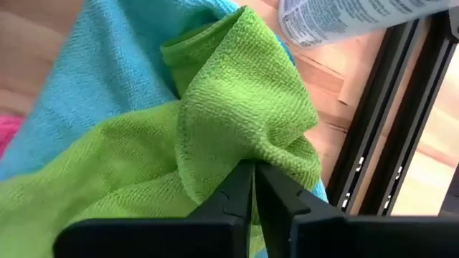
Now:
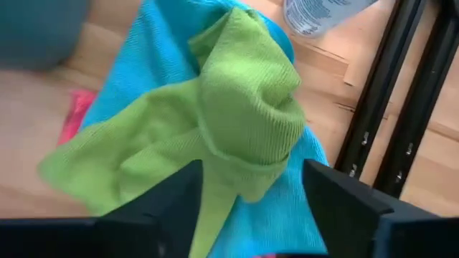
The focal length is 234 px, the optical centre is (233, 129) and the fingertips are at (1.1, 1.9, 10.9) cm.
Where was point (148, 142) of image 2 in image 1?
[105, 191]
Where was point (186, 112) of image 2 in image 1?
[160, 149]
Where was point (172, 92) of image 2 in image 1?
[141, 120]
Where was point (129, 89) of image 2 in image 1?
[74, 115]
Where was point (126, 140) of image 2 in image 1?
[74, 191]
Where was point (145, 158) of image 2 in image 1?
[102, 213]
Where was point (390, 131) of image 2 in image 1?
[379, 152]
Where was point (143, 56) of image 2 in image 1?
[93, 67]
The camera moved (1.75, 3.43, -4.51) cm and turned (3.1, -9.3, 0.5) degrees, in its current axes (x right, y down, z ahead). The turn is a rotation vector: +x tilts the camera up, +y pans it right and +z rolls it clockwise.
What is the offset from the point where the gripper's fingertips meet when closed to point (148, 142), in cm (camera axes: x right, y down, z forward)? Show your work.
Match in image 1: (105, 191)
Lens distortion: small
With the camera's turn undone = (105, 191) rotated by (-3.1, 9.3, -0.5) degrees = (150, 201)
Parallax in y = 201 - 142 = 59 px
Pixels from centre = 201 - 129 = 72 px
Depth = (focal length * move down - pixels from centre * move ahead) / parallax = (234 * 3.43 - 72 * (-4.51)) / 59 = (802.62 - (-324.72)) / 59 = 1127.34 / 59 = 19.1 cm
Right of the camera = (x - centre x) * depth / focal length = (148 - 233) * 19.1 / 234 = -6.9 cm
Down from the camera = (y - centre y) * depth / focal length = (142 - 129) * 19.1 / 234 = 1.1 cm
From the fingertips = (right, down, depth) - fingertips = (-6.9, 1.1, 19.1) - (1.1, 1.9, 10.9) = (-8.0, -0.8, 8.2) cm
Is that point where the fingertips would close? no
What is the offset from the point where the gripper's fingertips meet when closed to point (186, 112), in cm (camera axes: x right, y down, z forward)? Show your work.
Match in image 1: (160, 149)
Lens distortion: small
With the camera's turn undone = (160, 149) rotated by (-3.1, 9.3, -0.5) degrees = (200, 161)
Parallax in y = 161 - 112 = 49 px
Pixels from centre = 161 - 129 = 32 px
Depth = (focal length * move down - pixels from centre * move ahead) / parallax = (234 * 3.43 - 32 * (-4.51)) / 49 = (802.62 - (-144.32)) / 49 = 946.94 / 49 = 19.3 cm
Right of the camera = (x - centre x) * depth / focal length = (186 - 233) * 19.3 / 234 = -3.9 cm
Down from the camera = (y - centre y) * depth / focal length = (112 - 129) * 19.3 / 234 = -1.4 cm
From the fingertips = (right, down, depth) - fingertips = (-3.9, -1.4, 19.3) - (1.1, 1.9, 10.9) = (-5.0, -3.3, 8.4) cm
Is that point where the fingertips would close? no
